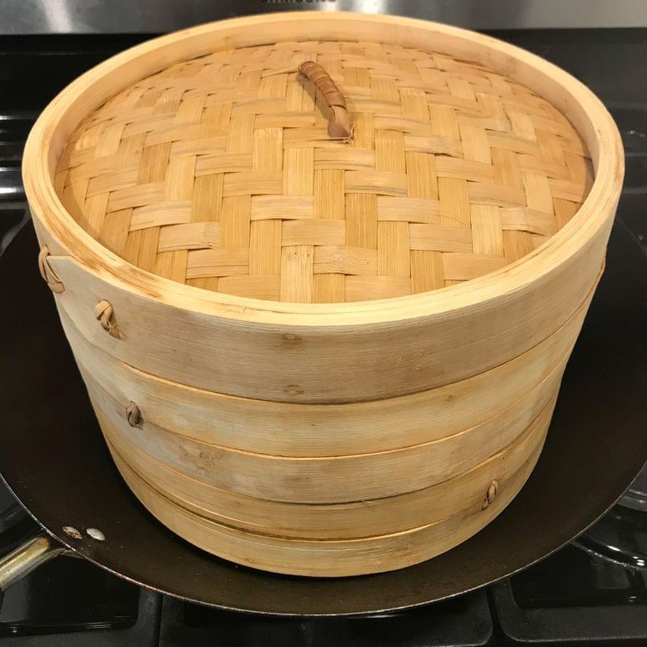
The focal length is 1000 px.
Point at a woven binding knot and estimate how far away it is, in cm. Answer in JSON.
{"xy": [49, 271], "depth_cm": 42.7}
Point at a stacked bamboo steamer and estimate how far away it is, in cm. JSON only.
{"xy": [322, 278], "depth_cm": 40.4}
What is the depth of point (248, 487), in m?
0.439
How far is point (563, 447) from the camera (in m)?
0.544
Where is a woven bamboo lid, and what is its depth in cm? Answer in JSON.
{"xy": [316, 191], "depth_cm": 42.6}
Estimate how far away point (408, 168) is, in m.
0.437
